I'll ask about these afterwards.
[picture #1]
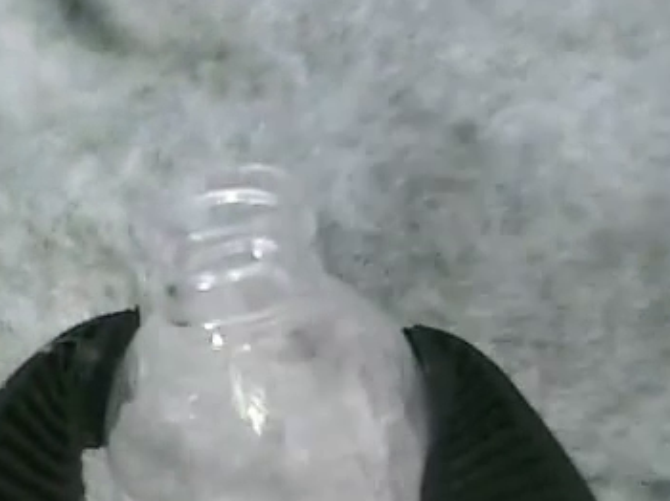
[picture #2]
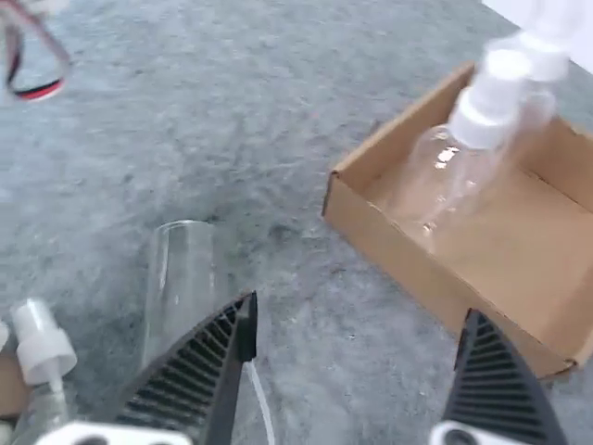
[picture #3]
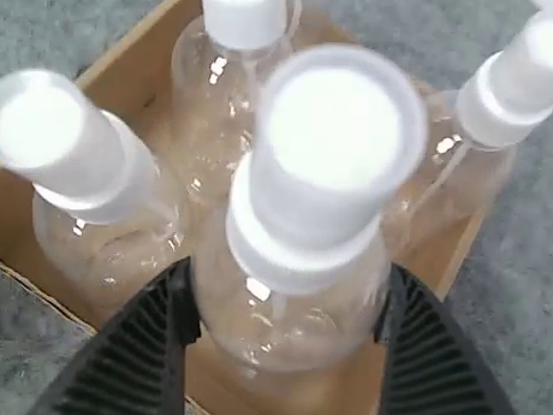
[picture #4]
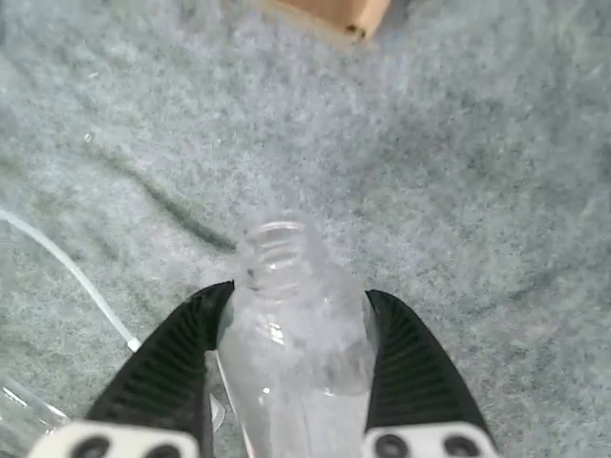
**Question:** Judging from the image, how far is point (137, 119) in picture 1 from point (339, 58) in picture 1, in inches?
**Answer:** 1.3

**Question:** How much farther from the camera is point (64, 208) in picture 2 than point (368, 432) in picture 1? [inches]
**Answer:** 5.7

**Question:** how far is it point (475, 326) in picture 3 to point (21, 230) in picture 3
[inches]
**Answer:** 8.2

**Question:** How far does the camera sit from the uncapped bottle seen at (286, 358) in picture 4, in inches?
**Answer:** 4.6

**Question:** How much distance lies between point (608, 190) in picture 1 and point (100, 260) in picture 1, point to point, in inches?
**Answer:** 3.4

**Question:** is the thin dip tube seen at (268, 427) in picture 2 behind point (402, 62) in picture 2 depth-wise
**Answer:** No.

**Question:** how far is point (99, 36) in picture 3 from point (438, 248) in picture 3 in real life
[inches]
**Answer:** 7.9

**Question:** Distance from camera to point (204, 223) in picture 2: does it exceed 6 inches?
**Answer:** Yes.

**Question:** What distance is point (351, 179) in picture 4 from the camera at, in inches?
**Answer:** 6.9

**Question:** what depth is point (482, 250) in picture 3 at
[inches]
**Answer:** 10.5

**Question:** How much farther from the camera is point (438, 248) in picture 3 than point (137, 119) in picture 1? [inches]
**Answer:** 3.8

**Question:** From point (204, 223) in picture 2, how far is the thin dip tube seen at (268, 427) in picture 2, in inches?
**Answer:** 4.8

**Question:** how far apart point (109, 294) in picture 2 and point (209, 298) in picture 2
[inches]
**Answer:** 2.2

